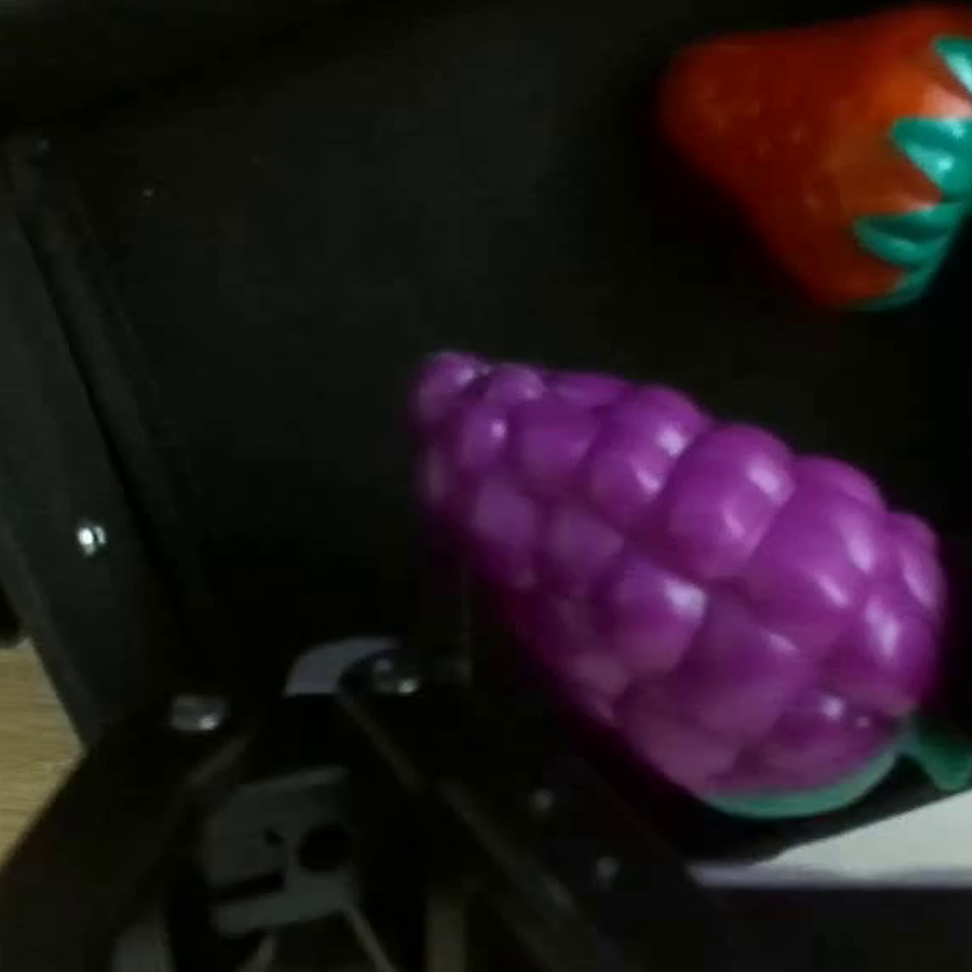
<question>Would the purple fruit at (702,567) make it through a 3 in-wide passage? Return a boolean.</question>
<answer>True</answer>
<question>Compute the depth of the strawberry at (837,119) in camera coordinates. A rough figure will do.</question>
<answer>Approx. 17 cm</answer>
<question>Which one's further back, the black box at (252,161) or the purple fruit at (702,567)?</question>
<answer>The black box</answer>
